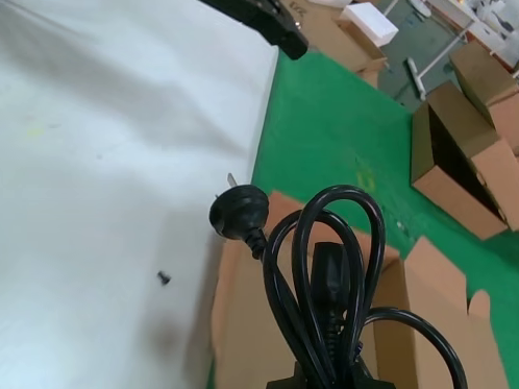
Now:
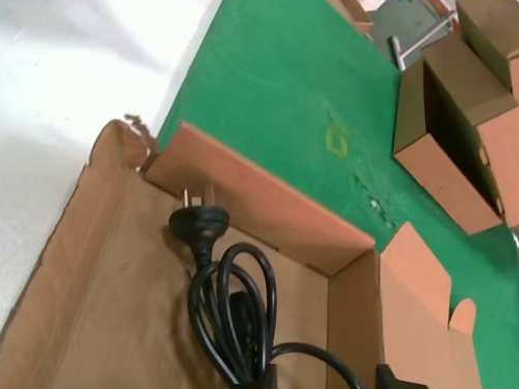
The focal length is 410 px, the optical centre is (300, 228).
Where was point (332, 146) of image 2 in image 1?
[363, 185]
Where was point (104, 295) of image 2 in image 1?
[239, 299]
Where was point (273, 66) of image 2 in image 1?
[312, 133]
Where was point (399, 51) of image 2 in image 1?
[416, 72]
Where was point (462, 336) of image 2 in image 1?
[480, 319]
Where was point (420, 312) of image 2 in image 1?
[441, 301]
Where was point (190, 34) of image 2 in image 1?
[254, 122]
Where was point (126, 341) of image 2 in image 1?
[255, 324]
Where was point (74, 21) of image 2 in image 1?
[188, 132]
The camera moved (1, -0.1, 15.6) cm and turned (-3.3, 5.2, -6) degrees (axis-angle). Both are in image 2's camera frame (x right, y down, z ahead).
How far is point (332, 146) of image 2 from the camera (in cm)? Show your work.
Match in image 1: (363, 185)
Lens distortion: small
Without the rotation = (363, 185) rotated by (3.3, -5.2, 6) degrees = (331, 166)
Disparity in y = 166 - 146 = 20 px
Pixels from centre = 166 - 228 = -62 px
Depth = (focal length * move down - pixels from centre * move ahead) / disparity = (410 * (-0.1) - (-62) * 15.6) / 20 = (-41 - (-967.2)) / 20 = 926.2 / 20 = 46.3 cm
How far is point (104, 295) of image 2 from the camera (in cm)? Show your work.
Match in image 1: (239, 299)
Lens distortion: small
Without the rotation = (239, 299) rotated by (3.3, -5.2, 6) degrees = (195, 267)
Disparity in x = 195 - 104 = 91 px
Pixels from centre = 195 - 300 = -105 px
Depth = (focal length * move right - pixels from centre * move ahead) / disparity = (410 * 1 - (-105) * 15.6) / 91 = (410 - (-1638)) / 91 = 2048 / 91 = 22.5 cm
